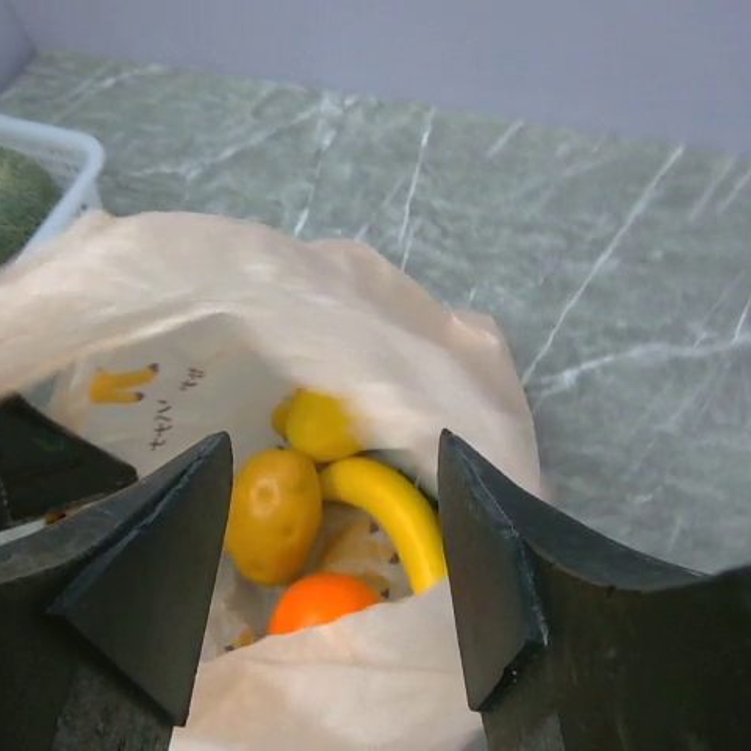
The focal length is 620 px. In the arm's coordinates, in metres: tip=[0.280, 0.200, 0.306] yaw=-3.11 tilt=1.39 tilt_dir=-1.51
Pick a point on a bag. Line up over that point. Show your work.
Bag: at (155, 296)
Spot straight below the gripper: (416, 620)
Gap right in the picture ≈ -0.081 m
Gap up in the picture ≈ 0.089 m
Picture right, in the arm's axes = (cos(yaw), sin(yaw)) = (cos(-3.11), sin(-3.11)) = (-1.000, -0.032)
Picture up, in the arm's axes = (-sin(yaw), cos(yaw)) = (0.032, -1.000)
Move = gap right × picture right + gap up × picture up = -0.081 × (-1.000, -0.032) + 0.089 × (0.032, -1.000) = (0.084, -0.086) m
Goal = tip + move = (0.280, 0.200) + (0.084, -0.086) = (0.364, 0.114) m
Length of the move = √(0.084² + (-0.086)²) = 0.120 m
Lined up before the move (within 0.02 m)? 0.120 ≥ 0.02, so no
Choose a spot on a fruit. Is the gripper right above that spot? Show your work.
Fruit: at (276, 507)
Spot straight below the gripper: (416, 620)
Gap right in the picture ≈ -0.077 m
Gap up in the picture ≈ 0.054 m
Picture right, in the arm's axes = (cos(yaw), sin(yaw)) = (cos(-3.11), sin(-3.11)) = (-1.000, -0.032)
Picture up, in the arm's axes = (-sin(yaw), cos(yaw)) = (0.032, -1.000)
Move = gap right × picture right + gap up × picture up = -0.077 × (-1.000, -0.032) + 0.054 × (0.032, -1.000) = (0.079, -0.052) m
Goal = tip + move = (0.280, 0.200) + (0.079, -0.052) = (0.359, 0.148) m
Length of the move = √(0.079² + (-0.052)²) = 0.095 m
Lined up (within 0.02 m)? 0.095 ≥ 0.02, so no
